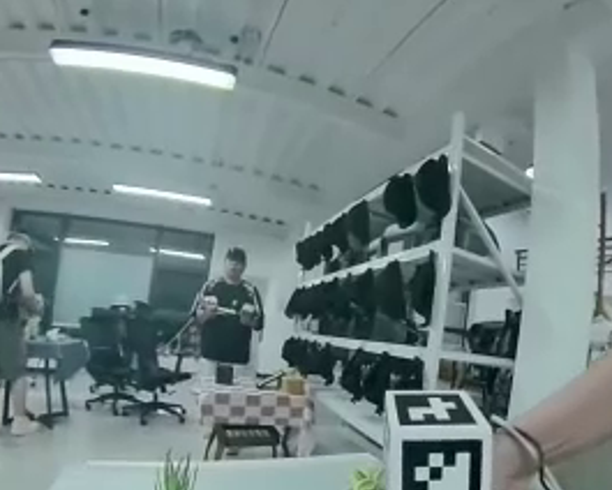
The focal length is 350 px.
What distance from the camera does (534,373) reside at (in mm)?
1178

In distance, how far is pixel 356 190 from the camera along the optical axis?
186.88 inches

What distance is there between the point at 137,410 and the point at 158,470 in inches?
140.72

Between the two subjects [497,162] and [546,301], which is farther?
[497,162]

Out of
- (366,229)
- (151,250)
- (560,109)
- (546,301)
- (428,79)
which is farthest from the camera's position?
(151,250)

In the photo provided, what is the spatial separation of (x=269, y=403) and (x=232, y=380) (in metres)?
0.376

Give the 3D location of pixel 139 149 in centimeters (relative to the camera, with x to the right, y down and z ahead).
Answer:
(-197.6, -120.1, 431.6)

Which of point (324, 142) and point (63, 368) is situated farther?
point (324, 142)

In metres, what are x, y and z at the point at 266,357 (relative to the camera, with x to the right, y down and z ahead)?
(-0.685, 1.780, 5.557)

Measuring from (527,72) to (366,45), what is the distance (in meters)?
1.083

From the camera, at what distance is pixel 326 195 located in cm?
507.1

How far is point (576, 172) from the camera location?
1.335 meters

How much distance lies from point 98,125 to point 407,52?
10.565ft

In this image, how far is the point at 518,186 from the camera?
5.025 feet

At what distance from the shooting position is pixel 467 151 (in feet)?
4.901

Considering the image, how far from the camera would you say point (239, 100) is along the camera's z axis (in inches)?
129.03

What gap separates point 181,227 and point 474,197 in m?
5.021

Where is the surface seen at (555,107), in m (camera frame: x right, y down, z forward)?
(1.155, -0.764, 1.492)

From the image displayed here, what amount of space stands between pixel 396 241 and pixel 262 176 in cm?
320.0

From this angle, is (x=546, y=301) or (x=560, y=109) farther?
(x=560, y=109)

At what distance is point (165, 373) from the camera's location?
320.3 centimetres

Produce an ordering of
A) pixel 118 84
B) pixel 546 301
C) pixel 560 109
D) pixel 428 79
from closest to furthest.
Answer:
1. pixel 546 301
2. pixel 560 109
3. pixel 428 79
4. pixel 118 84

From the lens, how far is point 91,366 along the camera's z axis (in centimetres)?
351.6
